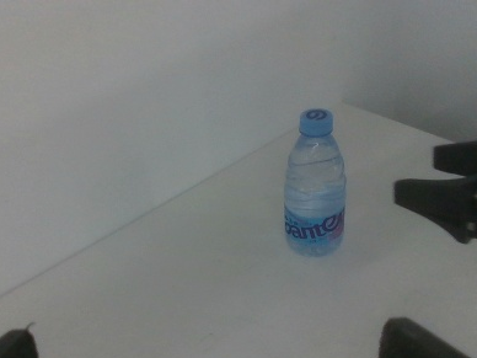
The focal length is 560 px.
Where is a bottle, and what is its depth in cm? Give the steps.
Position in the image: (316, 164)
Edges: (285, 182), (344, 182)
Apparent size = 344 - 285 = 59 px
Physical size ≈ 5.9 cm
Depth = focal length · physical size / apparent size = 560 · 5.9 / 59 = 56.0 cm
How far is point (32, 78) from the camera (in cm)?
54.2
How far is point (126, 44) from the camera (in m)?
0.59
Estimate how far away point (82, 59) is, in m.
0.57
